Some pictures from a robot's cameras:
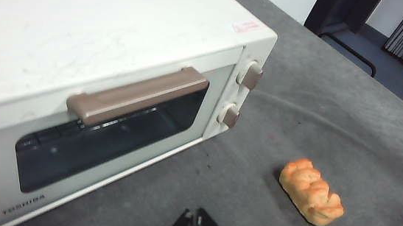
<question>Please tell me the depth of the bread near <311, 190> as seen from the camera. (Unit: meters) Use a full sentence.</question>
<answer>From the viewpoint of this photo, the bread near <311, 190> is 0.490 m away.</answer>
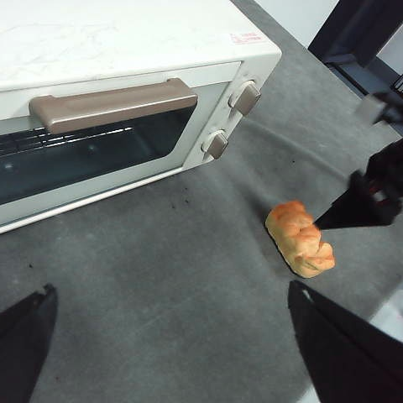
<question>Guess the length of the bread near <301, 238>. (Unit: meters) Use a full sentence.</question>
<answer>The longest measurement of the bread near <301, 238> is around 0.106 m.</answer>
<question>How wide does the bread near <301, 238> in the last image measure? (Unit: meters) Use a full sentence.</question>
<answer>Edge to edge, the bread near <301, 238> in the last image spans 0.057 m.</answer>
